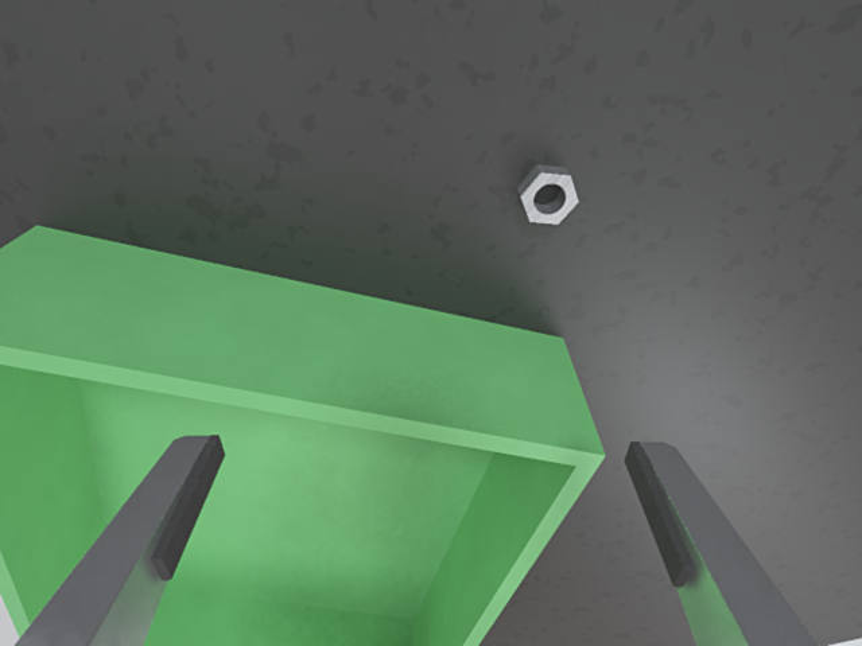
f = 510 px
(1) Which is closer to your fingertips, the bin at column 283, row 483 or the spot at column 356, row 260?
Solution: spot at column 356, row 260
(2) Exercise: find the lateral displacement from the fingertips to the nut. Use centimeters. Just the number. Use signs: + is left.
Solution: -4.1
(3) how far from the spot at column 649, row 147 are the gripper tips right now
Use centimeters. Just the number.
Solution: 12.0
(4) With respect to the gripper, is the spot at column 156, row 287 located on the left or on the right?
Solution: left
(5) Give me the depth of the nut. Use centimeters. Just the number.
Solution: 16.5
